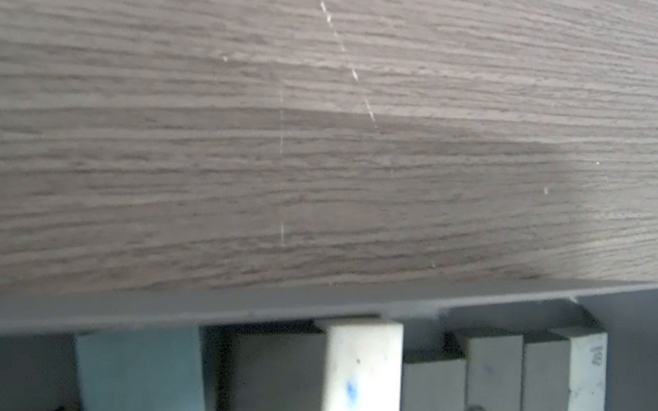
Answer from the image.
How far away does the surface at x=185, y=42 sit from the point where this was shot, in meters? Approximately 0.105 meters.
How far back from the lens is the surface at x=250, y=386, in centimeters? That's 11.1 centimeters.
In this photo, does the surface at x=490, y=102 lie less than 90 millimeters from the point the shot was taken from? no
